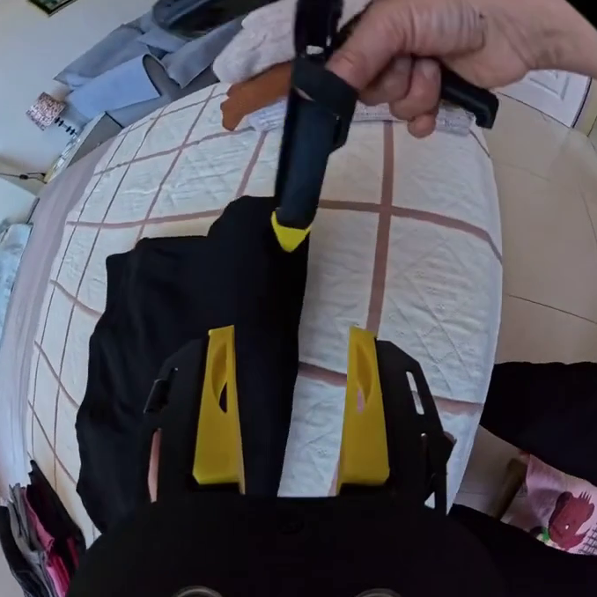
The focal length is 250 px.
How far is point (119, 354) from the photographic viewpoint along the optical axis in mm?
218

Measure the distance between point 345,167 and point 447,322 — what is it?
6.39 inches

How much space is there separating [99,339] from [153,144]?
1.163 ft

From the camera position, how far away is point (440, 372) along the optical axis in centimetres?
15.1

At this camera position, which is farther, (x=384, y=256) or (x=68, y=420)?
(x=68, y=420)

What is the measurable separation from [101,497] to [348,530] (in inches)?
13.01

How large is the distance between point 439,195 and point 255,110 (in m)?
0.21

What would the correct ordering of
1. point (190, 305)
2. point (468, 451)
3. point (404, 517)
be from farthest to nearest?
point (190, 305) > point (468, 451) > point (404, 517)

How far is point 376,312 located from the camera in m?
0.17

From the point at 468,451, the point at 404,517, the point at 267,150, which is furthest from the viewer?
the point at 267,150

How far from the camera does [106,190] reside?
373 millimetres

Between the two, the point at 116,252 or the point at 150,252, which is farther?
the point at 116,252

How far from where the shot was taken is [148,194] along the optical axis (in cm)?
30.5

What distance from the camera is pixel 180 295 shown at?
0.21m

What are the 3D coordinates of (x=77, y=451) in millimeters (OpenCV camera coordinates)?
(-323, 212, 219)

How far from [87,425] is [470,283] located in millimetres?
413

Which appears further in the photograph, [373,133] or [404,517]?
[373,133]

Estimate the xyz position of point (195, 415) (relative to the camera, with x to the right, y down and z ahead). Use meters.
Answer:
(-0.033, 0.037, 0.069)

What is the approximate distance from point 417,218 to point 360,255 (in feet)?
0.19

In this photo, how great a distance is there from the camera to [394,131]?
0.21 m

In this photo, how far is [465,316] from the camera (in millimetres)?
155

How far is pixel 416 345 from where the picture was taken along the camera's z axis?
0.16 meters

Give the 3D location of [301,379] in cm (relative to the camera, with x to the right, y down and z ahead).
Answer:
(0.3, 5.7, 17.0)
